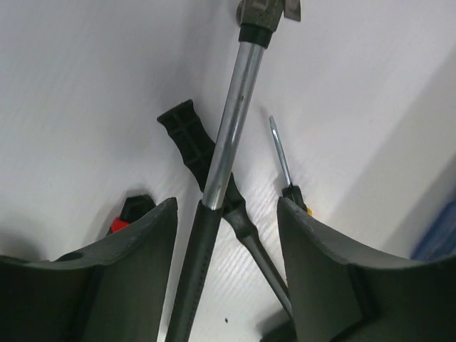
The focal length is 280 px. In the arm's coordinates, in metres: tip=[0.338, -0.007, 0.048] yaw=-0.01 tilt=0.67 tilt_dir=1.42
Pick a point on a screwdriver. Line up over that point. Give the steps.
Screwdriver: at (279, 152)
Spot straight below the gripper: (225, 202)
Error right in the picture ≈ 0.038 m
Error up in the picture ≈ 0.023 m
Picture right, in the arm's axes = (cos(yaw), sin(yaw)) = (cos(-0.01), sin(-0.01)) = (1.000, -0.010)
Picture up, in the arm's axes = (-sin(yaw), cos(yaw)) = (0.010, 1.000)
Move = error right × picture right + error up × picture up = 0.038 × (1.000, -0.010) + 0.023 × (0.010, 1.000) = (0.038, 0.023) m
Goal = tip + move = (0.338, -0.007) + (0.038, 0.023) = (0.376, 0.016) m
Length of the move = √(0.038² + 0.023²) = 0.044 m
Lined up before moving (within 0.02 m)? 0.044 ≥ 0.02, so no
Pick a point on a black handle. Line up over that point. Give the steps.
Black handle: at (189, 136)
Spot straight below the gripper: (225, 202)
Error right in the picture ≈ -0.019 m
Error up in the picture ≈ 0.036 m
Picture right, in the arm's axes = (cos(yaw), sin(yaw)) = (cos(-0.01), sin(-0.01)) = (1.000, -0.010)
Picture up, in the arm's axes = (-sin(yaw), cos(yaw)) = (0.010, 1.000)
Move = error right × picture right + error up × picture up = -0.019 × (1.000, -0.010) + 0.036 × (0.010, 1.000) = (-0.019, 0.036) m
Goal = tip + move = (0.338, -0.007) + (-0.019, 0.036) = (0.319, 0.029) m
Length of the move = √((-0.019)² + 0.036²) = 0.041 m
Lined up before moving (within 0.02 m)? 0.041 ≥ 0.02, so no
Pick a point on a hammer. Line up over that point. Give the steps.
Hammer: at (235, 121)
Spot straight below the gripper: (225, 202)
Error right in the picture ≈ 0.005 m
Error up in the picture ≈ 0.044 m
Picture right, in the arm's axes = (cos(yaw), sin(yaw)) = (cos(-0.01), sin(-0.01)) = (1.000, -0.010)
Picture up, in the arm's axes = (-sin(yaw), cos(yaw)) = (0.010, 1.000)
Move = error right × picture right + error up × picture up = 0.005 × (1.000, -0.010) + 0.044 × (0.010, 1.000) = (0.005, 0.044) m
Goal = tip + move = (0.338, -0.007) + (0.005, 0.044) = (0.343, 0.037) m
Length of the move = √(0.005² + 0.044²) = 0.044 m
Lined up before moving (within 0.02 m)? 0.044 ≥ 0.02, so no
